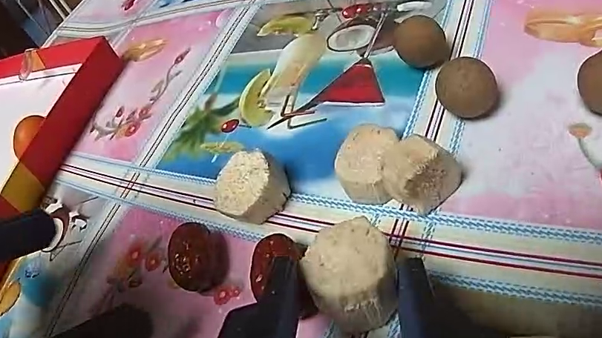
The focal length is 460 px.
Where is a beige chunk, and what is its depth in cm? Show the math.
Location: (347, 264)
Edge pixels: (311, 292), (394, 262)
Size in pixels = sqrt((394 - 311)**2 + (292 - 262)**2) = 88 px
Physical size ~ 2.3 cm
Distance from the camera = focal length * physical size / size in pixels = 460 * 2.3 / 88 = 12.0 cm
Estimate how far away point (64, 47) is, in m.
0.304
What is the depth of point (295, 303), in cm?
10.4
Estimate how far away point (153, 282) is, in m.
0.165
